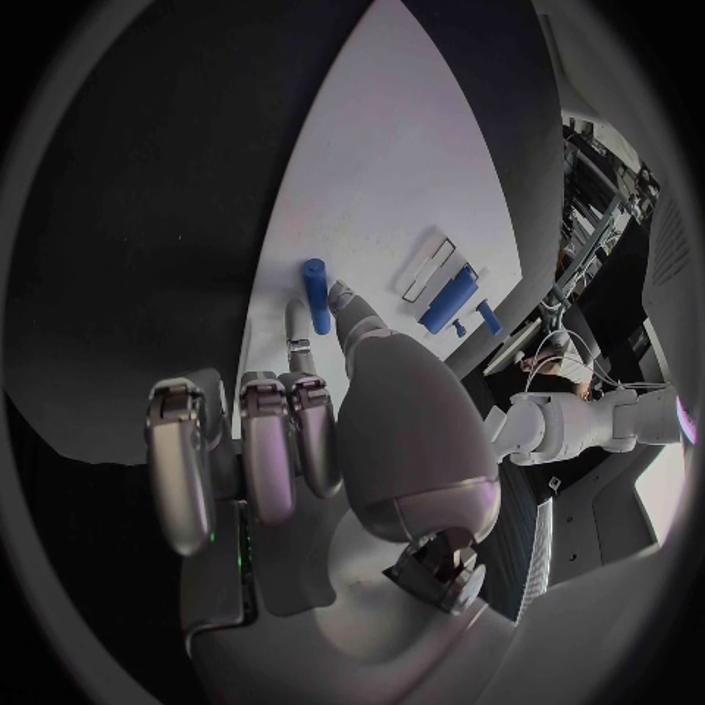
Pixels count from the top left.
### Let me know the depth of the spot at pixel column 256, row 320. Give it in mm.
Approx. 139 mm

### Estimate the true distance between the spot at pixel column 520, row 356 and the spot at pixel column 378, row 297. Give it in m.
Approx. 1.932 m

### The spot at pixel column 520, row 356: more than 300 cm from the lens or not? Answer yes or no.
No

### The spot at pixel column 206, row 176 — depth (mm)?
Approx. 67 mm

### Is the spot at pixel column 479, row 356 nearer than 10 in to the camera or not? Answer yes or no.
No

